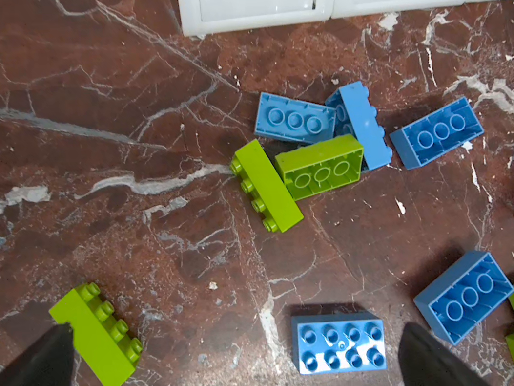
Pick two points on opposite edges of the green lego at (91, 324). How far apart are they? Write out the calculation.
Physical size ≈ 6.3 cm
Edges: (68, 293), (130, 375)
Size in the image = sqrt((130 - 68)^2 + (375 - 293)^2) = 103 px
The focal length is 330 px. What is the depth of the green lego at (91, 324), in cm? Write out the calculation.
Depth = focal length * physical size / size in the image = 330 * 6.3 / 103 = 20.2 cm
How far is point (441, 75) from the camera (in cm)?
29.9
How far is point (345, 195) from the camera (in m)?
0.273
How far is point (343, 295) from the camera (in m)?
0.260
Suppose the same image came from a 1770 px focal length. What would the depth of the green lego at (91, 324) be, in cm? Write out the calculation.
Depth = focal length * physical size / size in the image = 1770 * 6.3 / 103 = 108.3 cm
